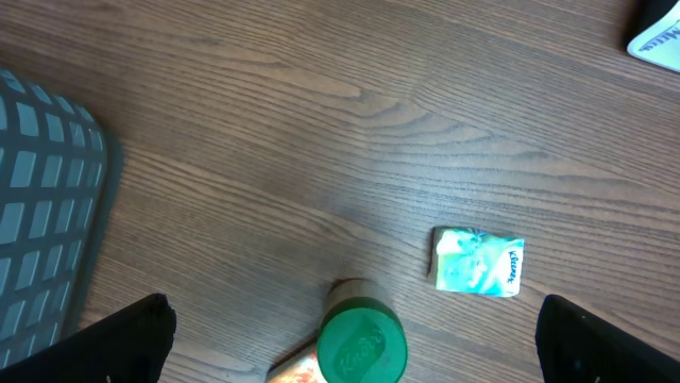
From the camera, how far is the spot at pixel x=438, y=117, in cm? Digits only. Answer: 32.4
Let me know whether the spot at pixel x=611, y=79 is farther from the camera than 73 cm. Write 1 for yes and 0 for no. Answer: 0
What's the camera's distance to the spot at pixel x=508, y=288, in cm? Digits only. Answer: 29.4
Measure the straight-line distance from the spot at pixel x=508, y=288 to the spot at pixel x=611, y=79. I need it in cm. Digits only. Answer: 22.0
